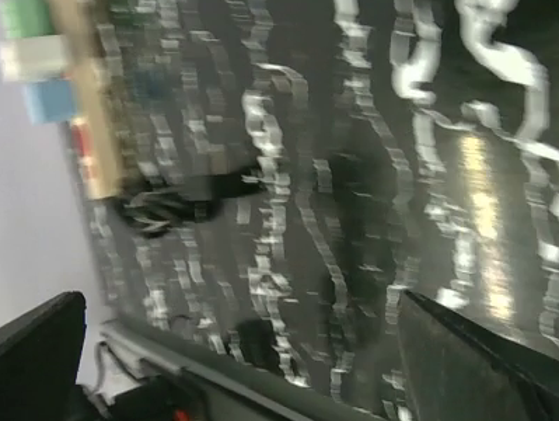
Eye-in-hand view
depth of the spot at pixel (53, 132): 0.81 metres
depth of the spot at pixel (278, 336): 0.39 metres
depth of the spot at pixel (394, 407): 0.30 metres
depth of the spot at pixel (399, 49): 0.24 metres
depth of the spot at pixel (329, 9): 0.27 metres
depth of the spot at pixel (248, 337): 0.42 metres
